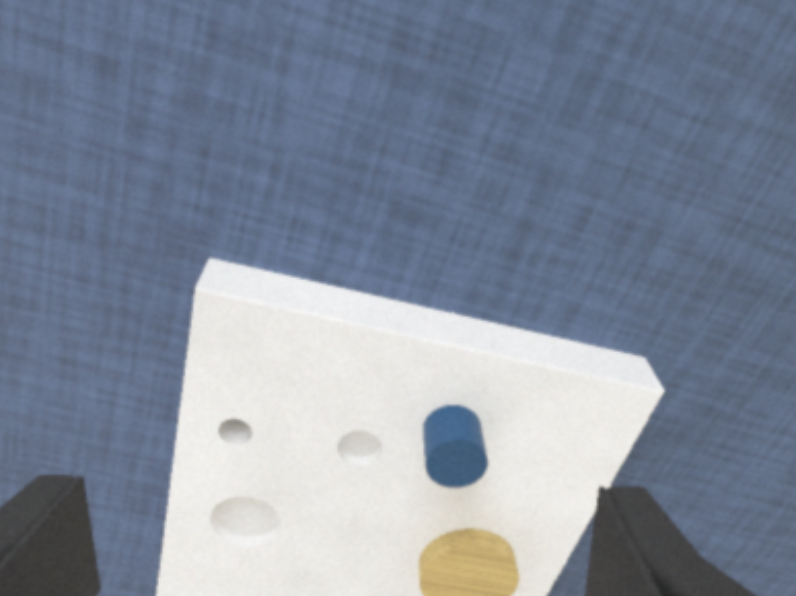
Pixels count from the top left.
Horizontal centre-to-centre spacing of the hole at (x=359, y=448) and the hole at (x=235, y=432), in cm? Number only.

3.0

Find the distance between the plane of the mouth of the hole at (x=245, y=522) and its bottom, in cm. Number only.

0.3

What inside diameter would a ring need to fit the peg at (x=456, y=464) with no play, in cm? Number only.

1.4

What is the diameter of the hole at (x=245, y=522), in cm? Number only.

1.8

